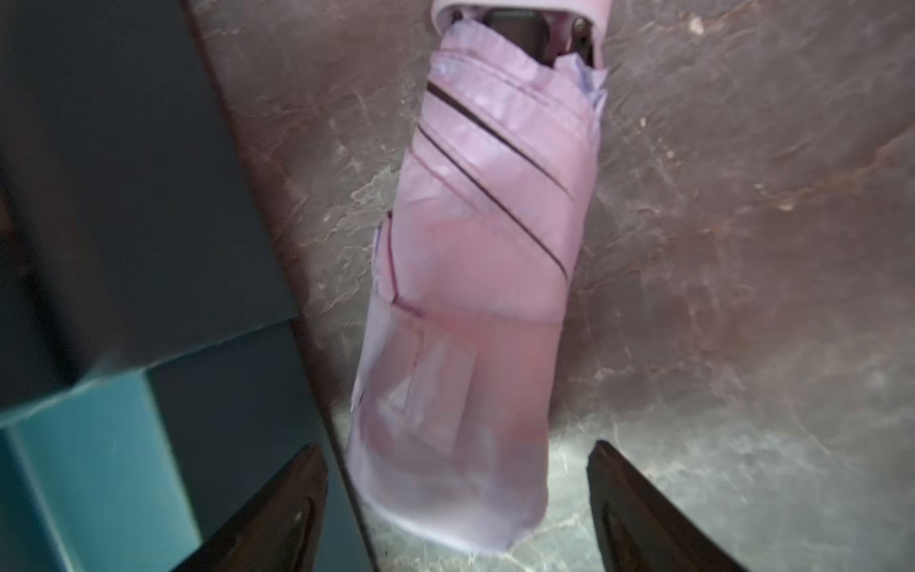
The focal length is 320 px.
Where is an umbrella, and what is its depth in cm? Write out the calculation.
Pixel: (475, 277)
Endpoints: (373, 251), (571, 281)
Apparent size = √((571 − 373)² + (281 − 251)²) = 200 px
True size ≈ 6.3 cm
Distance = focal length × true size / apparent size = 320 × 6.3 / 200 = 10.1 cm
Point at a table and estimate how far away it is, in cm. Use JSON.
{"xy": [742, 249], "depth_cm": 11.1}
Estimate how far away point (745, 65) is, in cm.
10.6
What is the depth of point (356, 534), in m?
0.14
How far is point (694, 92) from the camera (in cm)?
10.9
